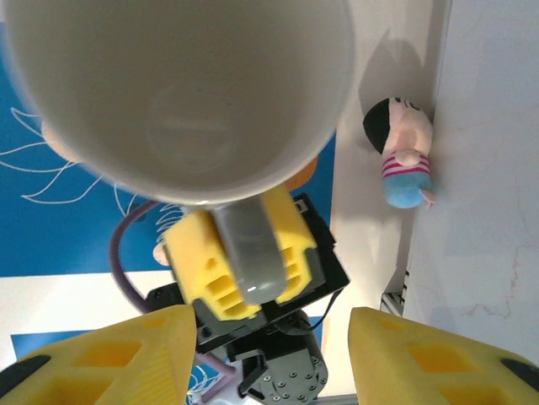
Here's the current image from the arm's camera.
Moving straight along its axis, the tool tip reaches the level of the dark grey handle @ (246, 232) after 14 mm.
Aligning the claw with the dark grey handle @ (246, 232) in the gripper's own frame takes 8 mm left and 21 mm up.
